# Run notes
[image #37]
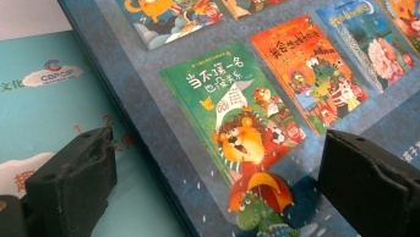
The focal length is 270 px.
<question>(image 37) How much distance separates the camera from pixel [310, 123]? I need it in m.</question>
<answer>approximately 0.125m</answer>
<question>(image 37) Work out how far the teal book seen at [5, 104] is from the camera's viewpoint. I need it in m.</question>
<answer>approximately 0.118m</answer>
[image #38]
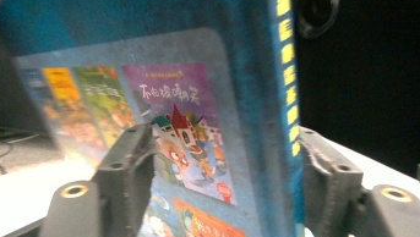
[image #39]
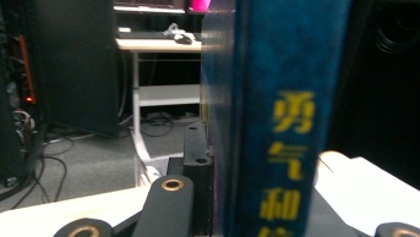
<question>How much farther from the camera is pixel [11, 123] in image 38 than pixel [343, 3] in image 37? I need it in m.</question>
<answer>1.445m</answer>
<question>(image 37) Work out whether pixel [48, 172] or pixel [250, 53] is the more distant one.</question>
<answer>pixel [250, 53]</answer>
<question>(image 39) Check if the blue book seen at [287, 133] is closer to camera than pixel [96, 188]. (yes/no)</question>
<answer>yes</answer>
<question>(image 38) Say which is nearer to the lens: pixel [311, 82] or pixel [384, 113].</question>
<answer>pixel [384, 113]</answer>
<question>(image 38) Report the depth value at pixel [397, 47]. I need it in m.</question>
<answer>approximately 1.205m</answer>
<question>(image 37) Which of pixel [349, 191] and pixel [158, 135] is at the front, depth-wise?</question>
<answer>pixel [349, 191]</answer>
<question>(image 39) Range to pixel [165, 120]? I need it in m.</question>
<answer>approximately 2.303m</answer>
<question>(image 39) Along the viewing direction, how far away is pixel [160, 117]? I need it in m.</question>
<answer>approximately 2.314m</answer>
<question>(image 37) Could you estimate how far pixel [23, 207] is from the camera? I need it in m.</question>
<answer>approximately 0.057m</answer>
